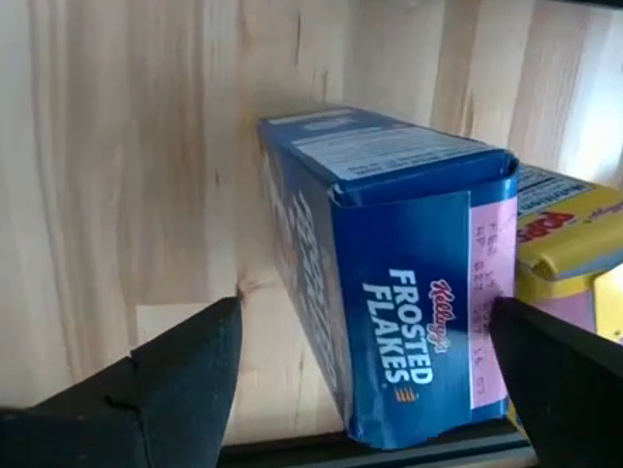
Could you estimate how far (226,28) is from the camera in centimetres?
18.4

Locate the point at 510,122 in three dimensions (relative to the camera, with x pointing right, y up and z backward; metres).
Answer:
(0.099, 0.055, -0.223)

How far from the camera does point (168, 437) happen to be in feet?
0.217

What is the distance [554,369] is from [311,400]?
7.43 inches

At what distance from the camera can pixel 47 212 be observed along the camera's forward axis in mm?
192

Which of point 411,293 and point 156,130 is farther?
point 156,130

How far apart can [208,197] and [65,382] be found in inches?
4.36

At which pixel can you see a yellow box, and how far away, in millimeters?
[594, 267], 101 millimeters

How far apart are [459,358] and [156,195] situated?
145mm

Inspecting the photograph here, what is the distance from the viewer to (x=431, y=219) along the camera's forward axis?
0.093 metres

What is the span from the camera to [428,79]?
0.680 feet

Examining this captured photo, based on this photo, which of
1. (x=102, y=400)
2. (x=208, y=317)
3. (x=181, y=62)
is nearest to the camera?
(x=102, y=400)

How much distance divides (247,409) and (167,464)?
7.40 inches

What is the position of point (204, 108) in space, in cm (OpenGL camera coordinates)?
(-4.4, 5.2, -19.2)

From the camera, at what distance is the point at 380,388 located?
0.105m

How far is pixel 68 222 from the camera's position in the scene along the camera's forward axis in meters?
0.195

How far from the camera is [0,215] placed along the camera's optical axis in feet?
0.619
